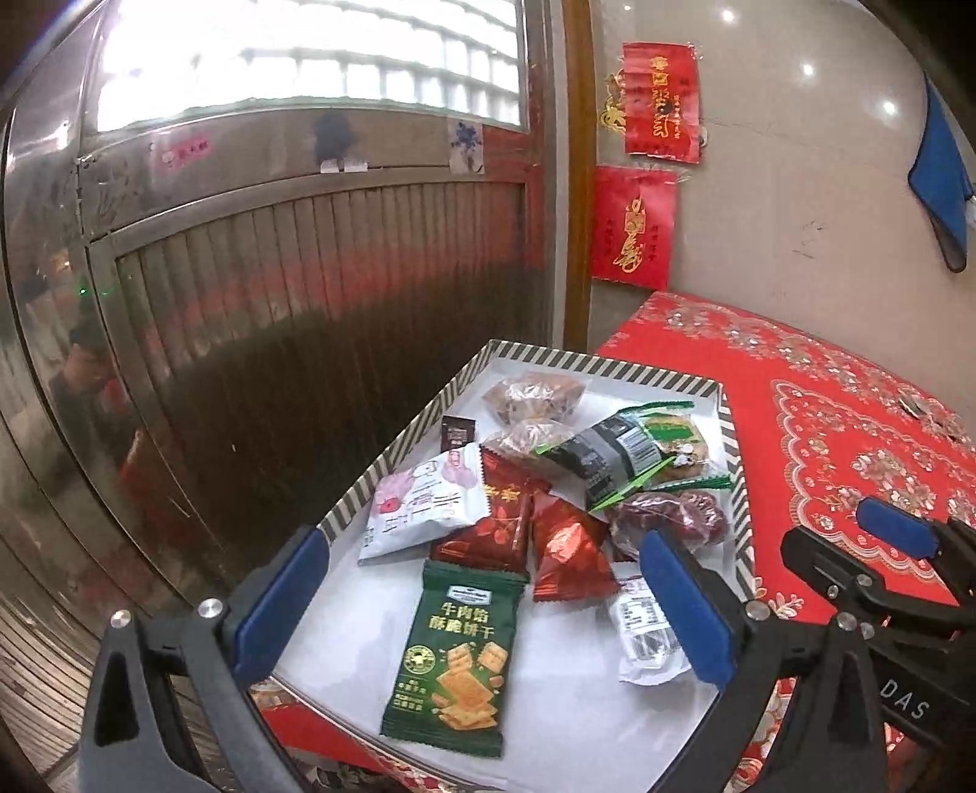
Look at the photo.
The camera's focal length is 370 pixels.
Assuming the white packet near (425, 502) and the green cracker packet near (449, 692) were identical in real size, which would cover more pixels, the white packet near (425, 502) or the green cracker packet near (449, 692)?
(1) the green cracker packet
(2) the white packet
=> 1
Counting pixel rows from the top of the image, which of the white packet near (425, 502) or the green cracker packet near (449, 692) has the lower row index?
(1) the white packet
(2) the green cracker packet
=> 1
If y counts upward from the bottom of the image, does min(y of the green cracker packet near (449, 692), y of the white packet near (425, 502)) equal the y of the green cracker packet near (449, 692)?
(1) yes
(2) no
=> 1
